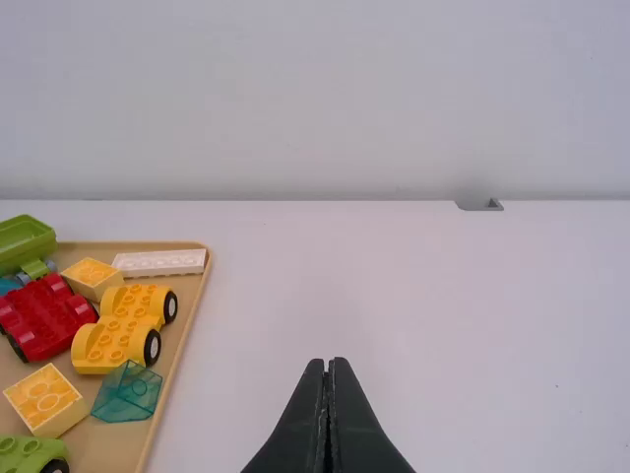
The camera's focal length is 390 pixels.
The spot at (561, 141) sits 0.561 m from the camera.
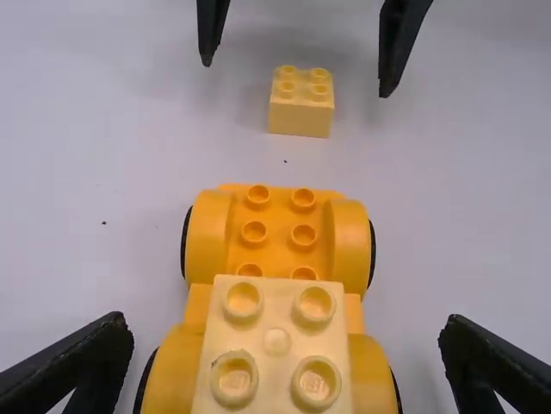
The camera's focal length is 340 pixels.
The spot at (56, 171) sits 0.152 m from the camera.
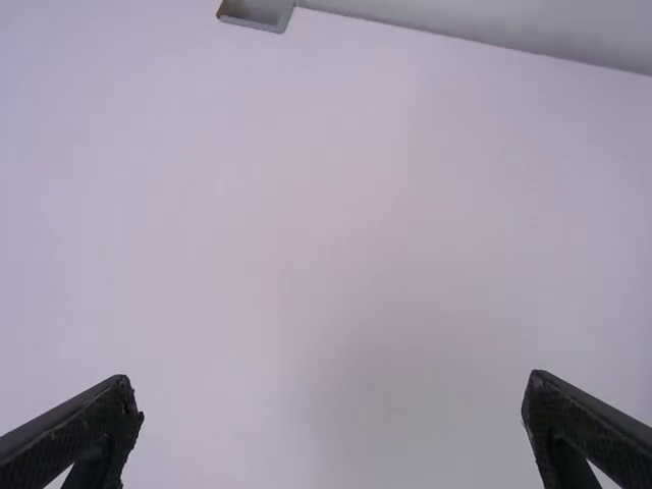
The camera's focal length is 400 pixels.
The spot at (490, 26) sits 0.334 m from the camera.
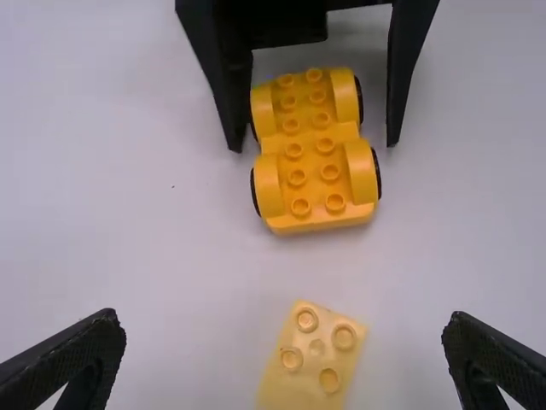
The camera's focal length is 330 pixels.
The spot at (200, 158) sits 0.208 m from the camera.
